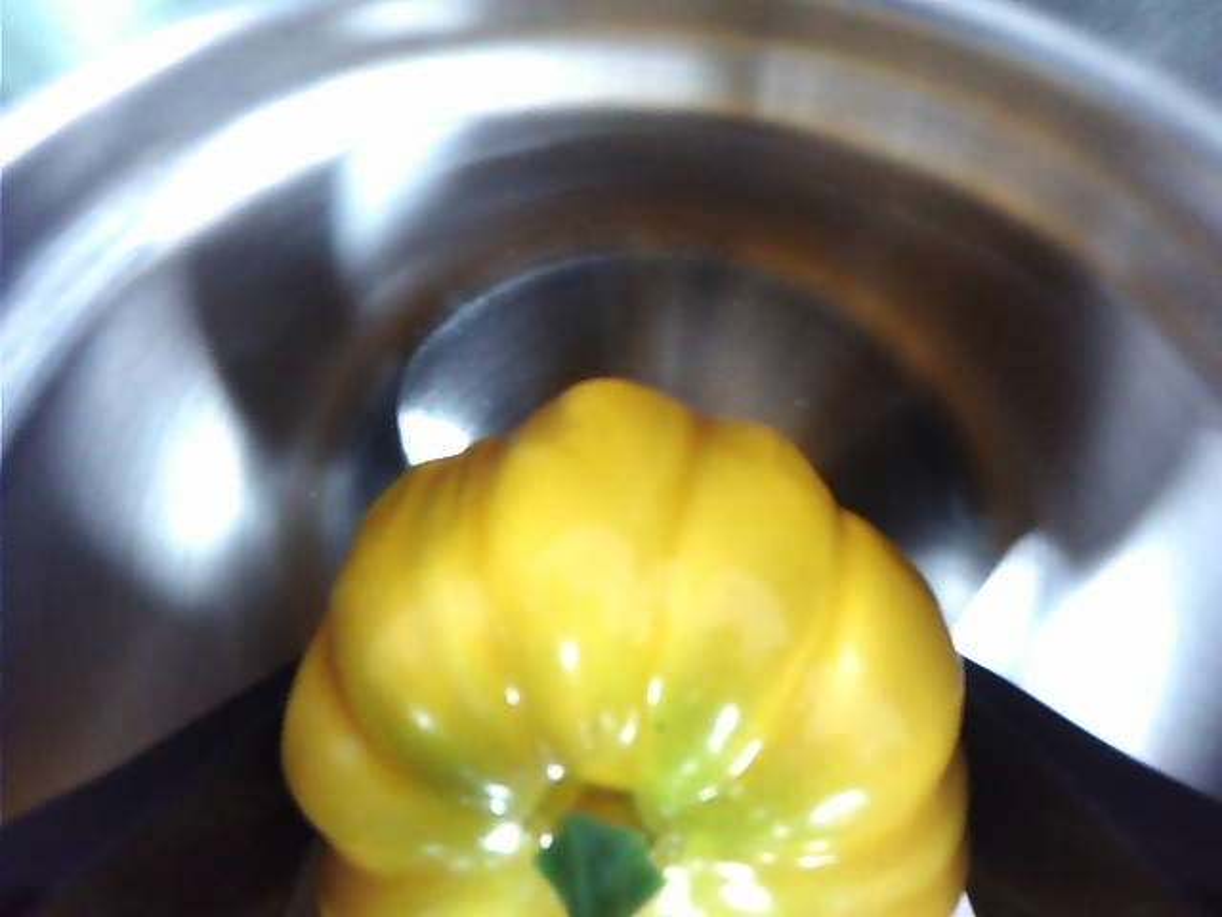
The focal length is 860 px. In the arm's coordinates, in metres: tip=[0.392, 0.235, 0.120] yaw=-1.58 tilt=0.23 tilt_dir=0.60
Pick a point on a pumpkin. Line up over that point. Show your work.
Pumpkin: at (631, 671)
Where the gripper would land: (633, 662)
Offset right in the image ≈ 0.005 m
Offset up in the image ≈ 0.020 m
Image right, in the arm's axes = (cos(yaw), sin(yaw)) = (cos(-1.58), sin(-1.58)) = (-0.009, -1.000)
Image up, in the arm's axes = (-sin(yaw), cos(yaw)) = (1.000, -0.009)
Move = offset right × image right + offset up × image up = 0.005 × (-0.009, -1.000) + 0.020 × (1.000, -0.009) = (0.020, -0.005) m
Goal = tip + move = (0.392, 0.235) + (0.020, -0.005) = (0.412, 0.230) m
Distance to move = √(0.020² + (-0.005)²) = 0.021 m
Lined up before moving (within 0.02 m)? 0.021 ≥ 0.02, so no
